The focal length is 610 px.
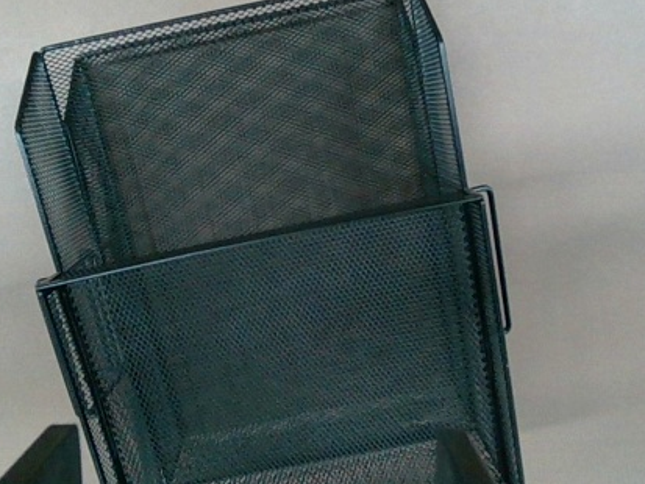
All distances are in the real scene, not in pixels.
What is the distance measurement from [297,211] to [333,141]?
6.1cm

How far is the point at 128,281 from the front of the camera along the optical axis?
452 mm

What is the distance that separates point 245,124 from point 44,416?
0.30 meters

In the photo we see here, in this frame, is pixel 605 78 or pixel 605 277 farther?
pixel 605 277

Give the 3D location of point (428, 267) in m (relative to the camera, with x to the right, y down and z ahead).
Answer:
(0.084, 0.020, 0.483)

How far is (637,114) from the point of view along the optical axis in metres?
0.47

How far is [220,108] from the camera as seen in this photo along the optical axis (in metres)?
0.45

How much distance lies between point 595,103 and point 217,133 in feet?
0.95

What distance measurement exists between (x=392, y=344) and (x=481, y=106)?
0.654 feet

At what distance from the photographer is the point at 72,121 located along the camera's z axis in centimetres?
40.3

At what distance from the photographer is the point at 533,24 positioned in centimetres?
45.0

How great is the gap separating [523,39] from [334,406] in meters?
0.32

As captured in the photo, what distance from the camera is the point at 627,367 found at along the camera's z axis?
20.19 inches

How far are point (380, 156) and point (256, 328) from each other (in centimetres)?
16.8

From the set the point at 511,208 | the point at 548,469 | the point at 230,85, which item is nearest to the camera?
the point at 230,85

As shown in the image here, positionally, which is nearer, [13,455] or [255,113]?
[255,113]

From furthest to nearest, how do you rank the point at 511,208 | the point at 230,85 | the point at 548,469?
1. the point at 548,469
2. the point at 511,208
3. the point at 230,85

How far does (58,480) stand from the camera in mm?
135

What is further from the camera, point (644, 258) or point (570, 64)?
point (644, 258)

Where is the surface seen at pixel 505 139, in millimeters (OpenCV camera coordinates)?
(141, -79, 468)

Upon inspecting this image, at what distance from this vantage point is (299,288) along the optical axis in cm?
48.2

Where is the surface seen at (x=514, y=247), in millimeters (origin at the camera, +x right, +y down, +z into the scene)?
(153, 4, 487)

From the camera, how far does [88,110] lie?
0.43m
